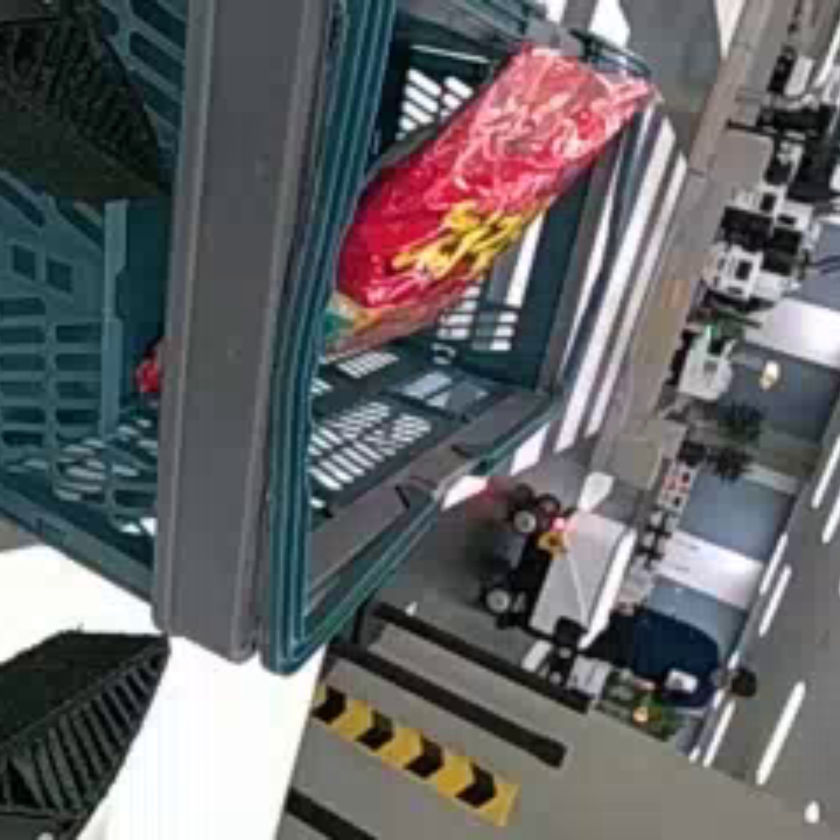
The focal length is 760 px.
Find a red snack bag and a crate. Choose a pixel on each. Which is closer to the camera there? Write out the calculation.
Red snack bag: pixel (453, 201), depth: about 29.3 cm
Crate: pixel (33, 271), depth: about 22.6 cm
Comparison: 22.6 < 29.3
Closer: crate
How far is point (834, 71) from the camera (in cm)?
783.9
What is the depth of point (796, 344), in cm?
1359.1
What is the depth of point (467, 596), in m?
4.31
